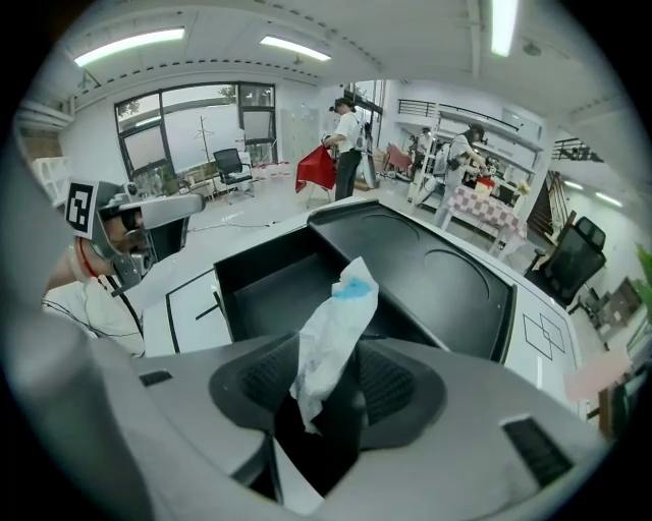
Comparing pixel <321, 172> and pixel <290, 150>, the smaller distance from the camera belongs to pixel <321, 172>.
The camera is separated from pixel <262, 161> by 388 cm.
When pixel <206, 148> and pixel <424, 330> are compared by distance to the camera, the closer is pixel <424, 330>.
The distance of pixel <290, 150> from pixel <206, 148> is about 203 cm.
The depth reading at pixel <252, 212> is 245 cm.
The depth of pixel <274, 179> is 365 cm.
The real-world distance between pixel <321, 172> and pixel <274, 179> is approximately 222 cm.
